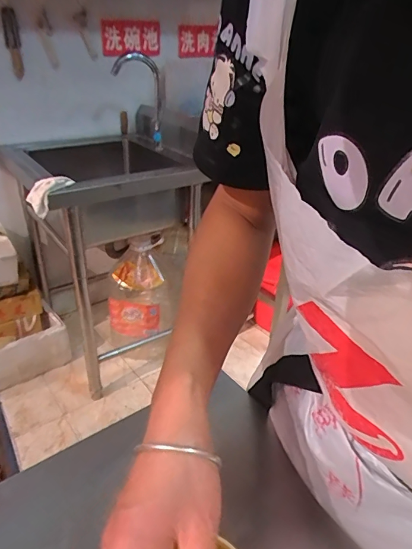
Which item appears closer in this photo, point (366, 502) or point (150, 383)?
point (366, 502)

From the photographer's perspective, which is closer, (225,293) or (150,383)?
(225,293)

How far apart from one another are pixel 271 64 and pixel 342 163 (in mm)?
63

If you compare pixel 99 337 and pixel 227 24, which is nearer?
pixel 227 24

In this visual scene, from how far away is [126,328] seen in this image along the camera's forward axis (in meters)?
1.55

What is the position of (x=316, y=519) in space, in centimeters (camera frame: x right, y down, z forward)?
(9.7, 21.6, 36.9)

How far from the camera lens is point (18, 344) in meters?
1.40

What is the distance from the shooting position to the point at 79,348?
1.66 m

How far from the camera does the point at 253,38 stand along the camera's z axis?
0.673ft

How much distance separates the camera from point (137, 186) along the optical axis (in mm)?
1319

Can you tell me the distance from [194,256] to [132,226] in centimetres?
101.6

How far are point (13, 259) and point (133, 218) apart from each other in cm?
45.1

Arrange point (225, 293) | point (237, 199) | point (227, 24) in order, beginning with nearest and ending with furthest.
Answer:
point (227, 24), point (225, 293), point (237, 199)

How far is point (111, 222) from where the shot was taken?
4.171 ft

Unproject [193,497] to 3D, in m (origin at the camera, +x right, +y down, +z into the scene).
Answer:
(-0.007, 0.119, 0.222)

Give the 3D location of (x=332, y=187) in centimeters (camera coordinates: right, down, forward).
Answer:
(6.1, -4.2, 20.3)

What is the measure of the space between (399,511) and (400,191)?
0.698 feet

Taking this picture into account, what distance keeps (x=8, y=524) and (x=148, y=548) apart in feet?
0.71

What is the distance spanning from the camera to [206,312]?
1.000ft

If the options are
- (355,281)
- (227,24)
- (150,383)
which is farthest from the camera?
(150,383)

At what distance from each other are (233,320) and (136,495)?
149 millimetres

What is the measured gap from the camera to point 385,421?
215mm

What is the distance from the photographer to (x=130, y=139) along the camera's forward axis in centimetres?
163.5
